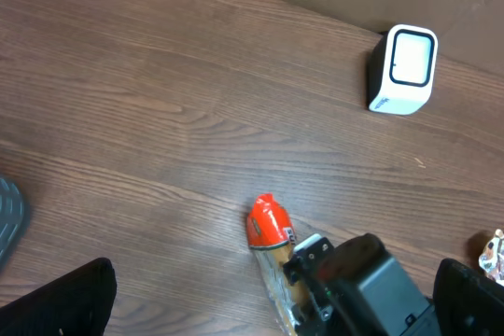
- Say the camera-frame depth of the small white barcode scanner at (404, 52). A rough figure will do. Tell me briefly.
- Depth: 47 cm.
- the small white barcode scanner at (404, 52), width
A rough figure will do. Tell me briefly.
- I'd put it at 11 cm.
